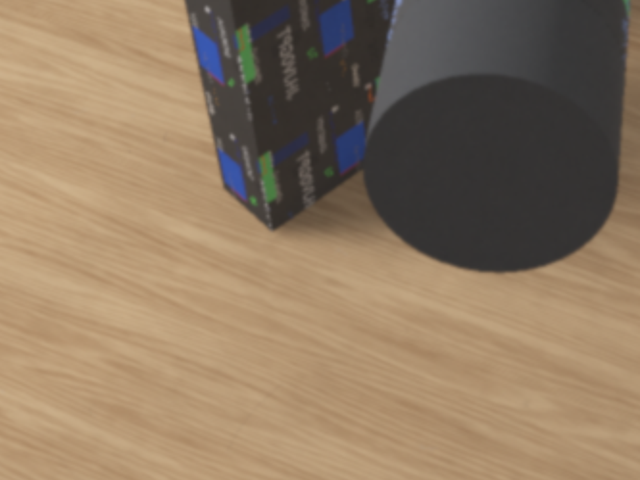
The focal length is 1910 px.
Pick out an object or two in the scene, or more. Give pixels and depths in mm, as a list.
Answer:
- box (291,14): 842 mm

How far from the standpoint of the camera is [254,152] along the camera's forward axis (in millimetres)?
888

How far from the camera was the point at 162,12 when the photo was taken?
40.73 inches

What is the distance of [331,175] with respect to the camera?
3.071ft

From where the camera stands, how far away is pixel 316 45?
0.87 m

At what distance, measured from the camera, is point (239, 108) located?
2.862ft

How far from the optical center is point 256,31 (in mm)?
834
